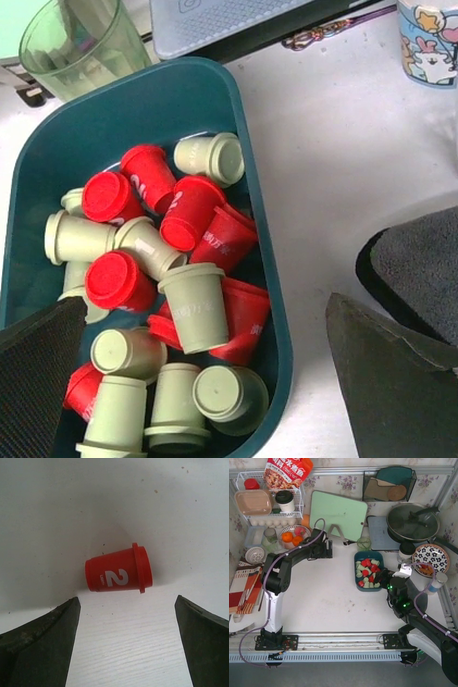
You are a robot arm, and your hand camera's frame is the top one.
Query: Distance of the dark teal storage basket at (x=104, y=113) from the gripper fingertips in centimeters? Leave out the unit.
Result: 20.7
